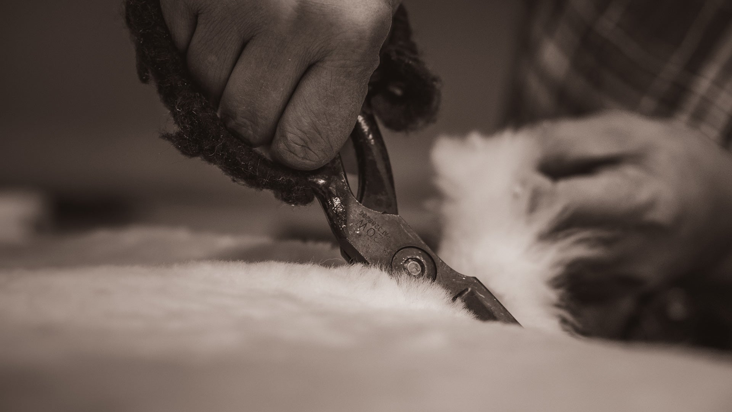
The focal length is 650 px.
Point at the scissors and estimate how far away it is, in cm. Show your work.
Location: (384, 224)
Edge pixels: (331, 161), (507, 322)
Apparent span = sqrt((507 - 331)^2 + (322 - 161)^2) = 239 px
Actual span ≈ 10.0 cm
Depth = focal length * actual span / apparent span = 650 * 10.0 / 239 = 27.2 cm
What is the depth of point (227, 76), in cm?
26.1
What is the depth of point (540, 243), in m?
0.317
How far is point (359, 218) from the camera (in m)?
0.272
